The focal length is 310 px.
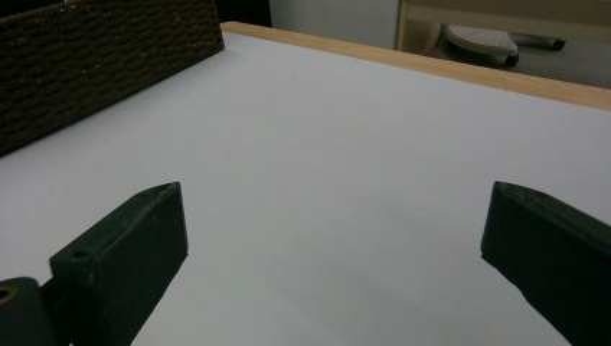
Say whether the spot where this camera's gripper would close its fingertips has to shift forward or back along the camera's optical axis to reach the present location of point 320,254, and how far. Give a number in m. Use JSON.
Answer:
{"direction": "forward", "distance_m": 0.116}

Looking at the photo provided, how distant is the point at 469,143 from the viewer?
0.993 ft

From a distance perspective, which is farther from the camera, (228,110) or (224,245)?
(228,110)

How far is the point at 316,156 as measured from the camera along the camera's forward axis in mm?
308

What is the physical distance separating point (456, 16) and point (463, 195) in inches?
51.83

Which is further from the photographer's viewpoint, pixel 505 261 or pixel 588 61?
pixel 588 61

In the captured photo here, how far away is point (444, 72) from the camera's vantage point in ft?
1.465

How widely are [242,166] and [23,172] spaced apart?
9.47 inches

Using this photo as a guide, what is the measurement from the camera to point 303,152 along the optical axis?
0.315 metres

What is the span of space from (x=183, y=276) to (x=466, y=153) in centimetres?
26.5

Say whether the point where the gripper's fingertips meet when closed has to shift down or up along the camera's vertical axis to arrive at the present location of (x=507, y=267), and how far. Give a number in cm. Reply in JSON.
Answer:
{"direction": "down", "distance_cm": 1.9}

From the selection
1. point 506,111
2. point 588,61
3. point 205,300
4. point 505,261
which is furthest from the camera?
point 588,61

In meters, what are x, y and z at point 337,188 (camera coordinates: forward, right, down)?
(0.275, 0.029, 0.014)

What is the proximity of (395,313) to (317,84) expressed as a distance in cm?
30.6

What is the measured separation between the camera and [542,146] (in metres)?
0.291

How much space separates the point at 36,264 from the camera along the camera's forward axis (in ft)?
0.795

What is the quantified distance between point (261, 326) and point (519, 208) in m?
0.165

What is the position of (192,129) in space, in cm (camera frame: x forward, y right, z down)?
(36.4, -13.1, -5.1)

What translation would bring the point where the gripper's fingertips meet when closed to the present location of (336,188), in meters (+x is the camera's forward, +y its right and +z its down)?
(0.162, 0.019, 0.007)

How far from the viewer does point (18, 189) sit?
311 mm

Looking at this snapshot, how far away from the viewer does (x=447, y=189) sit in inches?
10.34

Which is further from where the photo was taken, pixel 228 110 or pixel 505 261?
pixel 228 110

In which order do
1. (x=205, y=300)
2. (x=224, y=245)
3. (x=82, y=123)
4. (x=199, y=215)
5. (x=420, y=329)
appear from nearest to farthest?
(x=420, y=329) → (x=205, y=300) → (x=224, y=245) → (x=199, y=215) → (x=82, y=123)

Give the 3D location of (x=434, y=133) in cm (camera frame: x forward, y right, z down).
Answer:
(31.8, 13.2, -4.0)

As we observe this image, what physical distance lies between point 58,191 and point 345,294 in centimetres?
29.3

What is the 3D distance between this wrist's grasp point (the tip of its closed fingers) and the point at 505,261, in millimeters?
56

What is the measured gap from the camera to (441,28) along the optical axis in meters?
1.844
